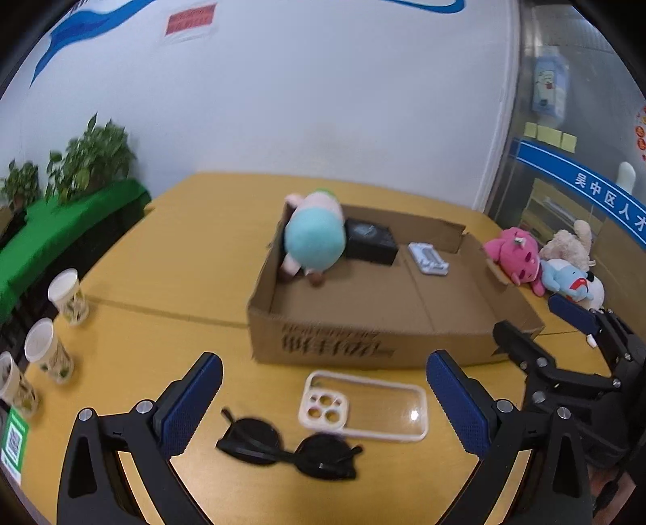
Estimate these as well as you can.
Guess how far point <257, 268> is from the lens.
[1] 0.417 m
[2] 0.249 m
[1]
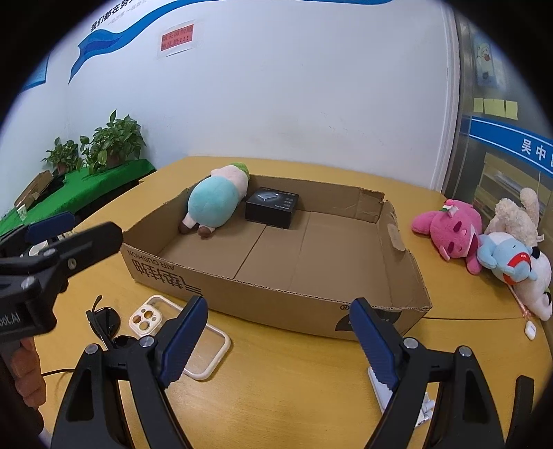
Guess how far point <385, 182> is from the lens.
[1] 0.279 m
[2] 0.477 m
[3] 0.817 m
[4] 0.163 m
[3]
